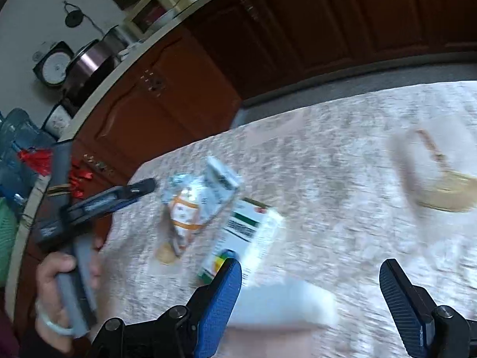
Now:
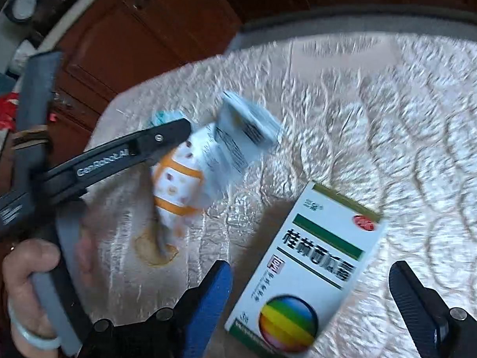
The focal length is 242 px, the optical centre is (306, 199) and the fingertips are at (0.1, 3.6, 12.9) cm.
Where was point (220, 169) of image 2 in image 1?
[208, 202]
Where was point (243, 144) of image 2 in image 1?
[220, 188]
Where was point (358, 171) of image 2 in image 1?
[274, 193]
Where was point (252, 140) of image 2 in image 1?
[225, 186]
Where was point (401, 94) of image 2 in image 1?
[302, 145]
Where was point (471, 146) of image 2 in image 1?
[337, 164]
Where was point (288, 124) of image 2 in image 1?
[243, 174]
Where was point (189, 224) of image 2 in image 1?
[195, 234]
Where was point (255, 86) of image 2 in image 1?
[228, 154]
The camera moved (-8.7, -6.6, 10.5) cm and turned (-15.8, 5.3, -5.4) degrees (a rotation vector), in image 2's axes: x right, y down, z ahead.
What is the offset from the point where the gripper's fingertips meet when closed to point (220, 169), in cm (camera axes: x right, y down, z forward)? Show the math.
Match in image 1: (208, 202)
Lens distortion: small
Corrected for the turn = (208, 202) rotated by (15.8, -5.3, 5.4) degrees = (179, 121)
Disparity in y = 121 − 169 = -48 px
Pixels from centre = 121 − 199 = -78 px
Depth = (focal length × move down − pixels from centre × move ahead) ÷ disparity = (242 × (-6.6) − (-78) × 10.5) ÷ (-48) = (-1597.2 − (-819)) ÷ (-48) = -778.2 ÷ (-48) = 16.2 cm
Right of the camera ≈ -6.1 cm
Down from the camera ≈ -2.2 cm
Offset = (right, down, depth) − fingertips = (-6.1, -2.2, 16.2) − (0.1, 3.6, 12.9) = (-6.2, -5.8, 3.3) cm
Between the fingers? no
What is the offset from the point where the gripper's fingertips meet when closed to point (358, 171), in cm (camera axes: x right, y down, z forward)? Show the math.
Match in image 1: (274, 193)
Lens distortion: small
Corrected for the turn = (274, 193) rotated by (15.8, -5.3, 5.4) degrees = (253, 119)
Disparity in x = 253 − 358 = -105 px
Pixels from centre = 253 − 306 = -53 px
Depth = (focal length × move right − pixels from centre × move ahead) ÷ disparity = (242 × (-8.7) − (-53) × 10.5) ÷ (-105) = (-2105.4 − (-556.5)) ÷ (-105) = -1548.9 ÷ (-105) = 14.8 cm
Right of the camera = (x − centre x) × depth ÷ focal length = (358 − 306) × 14.8 ÷ 242 = 3.2 cm
Down from the camera = (y − centre y) × depth ÷ focal length = (171 − 199) × 14.8 ÷ 242 = -1.7 cm
Offset = (right, down, depth) − fingertips = (3.2, -1.7, 14.8) − (0.1, 3.6, 12.9) = (3.1, -5.3, 1.9) cm
Between the fingers? no
